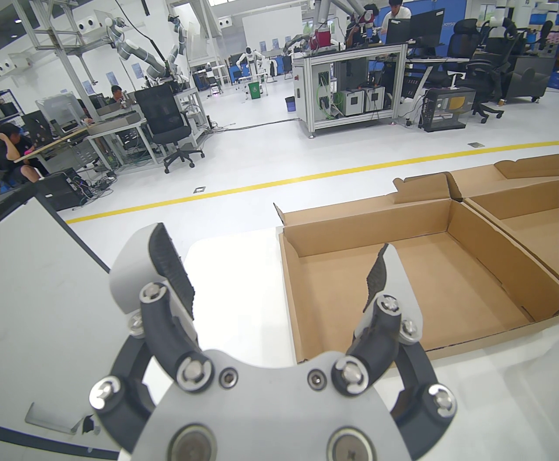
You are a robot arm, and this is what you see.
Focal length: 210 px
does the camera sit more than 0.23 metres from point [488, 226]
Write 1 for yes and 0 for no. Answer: 1
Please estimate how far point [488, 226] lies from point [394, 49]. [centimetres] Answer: 318.2
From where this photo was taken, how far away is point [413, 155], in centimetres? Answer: 205.7
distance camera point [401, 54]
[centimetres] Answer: 234.2
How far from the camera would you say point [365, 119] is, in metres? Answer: 2.721
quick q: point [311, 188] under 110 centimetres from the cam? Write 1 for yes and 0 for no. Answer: 0
